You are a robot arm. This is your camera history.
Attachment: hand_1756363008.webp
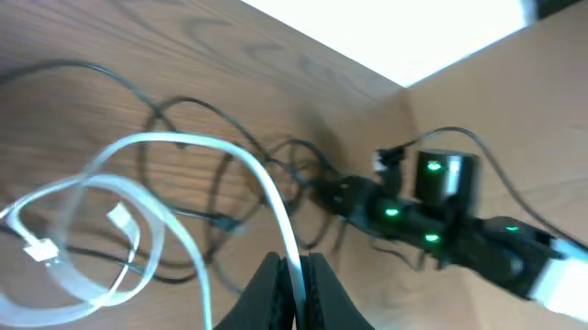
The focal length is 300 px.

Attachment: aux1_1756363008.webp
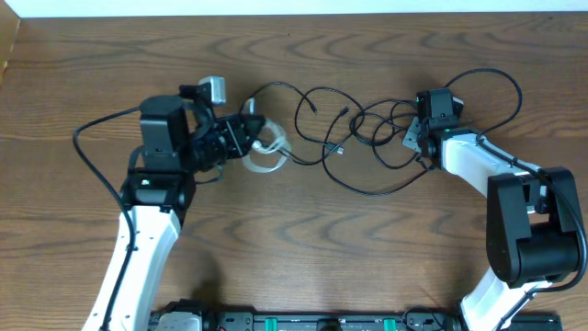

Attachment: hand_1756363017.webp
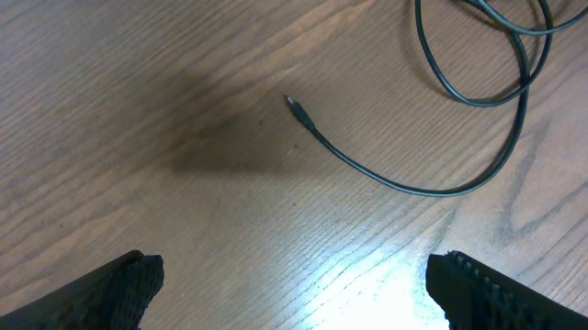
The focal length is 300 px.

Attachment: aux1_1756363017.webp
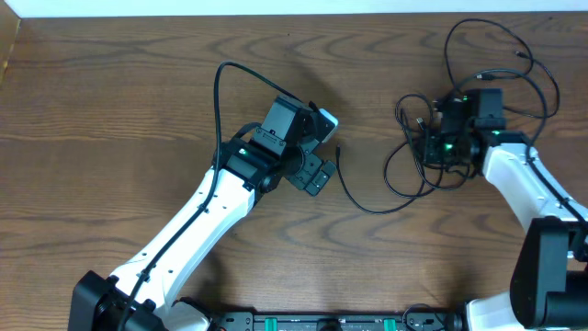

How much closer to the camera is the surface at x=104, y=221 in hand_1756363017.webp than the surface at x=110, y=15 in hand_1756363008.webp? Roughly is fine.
85 mm
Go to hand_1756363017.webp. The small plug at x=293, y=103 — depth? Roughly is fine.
Roughly 256 mm
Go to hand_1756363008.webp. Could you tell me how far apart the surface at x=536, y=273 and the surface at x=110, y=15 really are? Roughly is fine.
Roughly 510 mm
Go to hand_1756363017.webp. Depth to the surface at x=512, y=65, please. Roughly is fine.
Roughly 262 mm
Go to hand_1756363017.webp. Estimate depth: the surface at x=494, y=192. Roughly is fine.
Roughly 250 mm
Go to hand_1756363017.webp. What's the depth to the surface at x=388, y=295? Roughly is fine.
Roughly 240 mm
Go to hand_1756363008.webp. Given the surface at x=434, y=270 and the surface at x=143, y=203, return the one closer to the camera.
The surface at x=143, y=203
